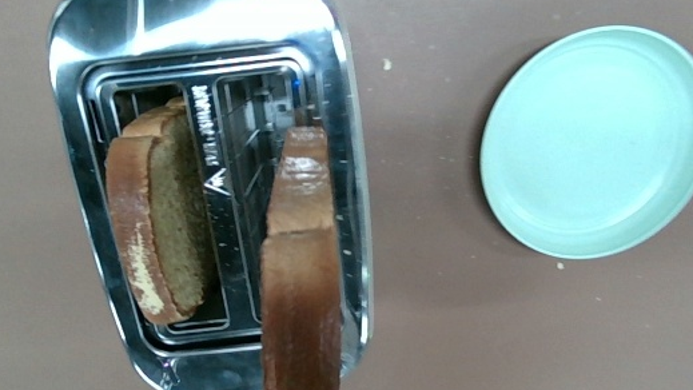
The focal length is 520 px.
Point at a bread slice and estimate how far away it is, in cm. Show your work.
Pixel: (156, 199)
Edge pixels: (139, 117), (179, 320)
Span in pixels = √((179 − 139)² + (320 − 117)²) = 207 px
True span ≈ 10.2 cm
Distance from the camera = focal length × true span ÷ span in pixels = 520 × 10.2 ÷ 207 = 25.6 cm
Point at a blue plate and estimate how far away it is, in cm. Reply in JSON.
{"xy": [598, 144], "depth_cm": 45.2}
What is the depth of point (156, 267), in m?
0.237
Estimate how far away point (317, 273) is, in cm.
11.7
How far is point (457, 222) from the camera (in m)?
0.478
